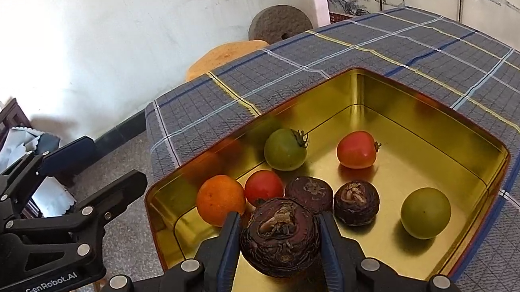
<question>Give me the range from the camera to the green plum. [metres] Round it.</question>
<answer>around 0.13 m</answer>
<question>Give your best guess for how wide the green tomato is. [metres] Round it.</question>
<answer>around 0.04 m</answer>
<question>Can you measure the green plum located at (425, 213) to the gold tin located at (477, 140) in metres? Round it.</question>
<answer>around 0.08 m</answer>
